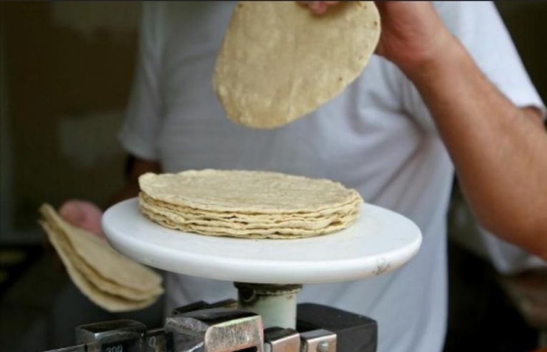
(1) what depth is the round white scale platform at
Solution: 3.1 ft.
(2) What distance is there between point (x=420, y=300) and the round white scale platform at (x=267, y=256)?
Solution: 1.6 ft.
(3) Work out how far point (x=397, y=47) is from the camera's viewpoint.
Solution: 4.0 ft.
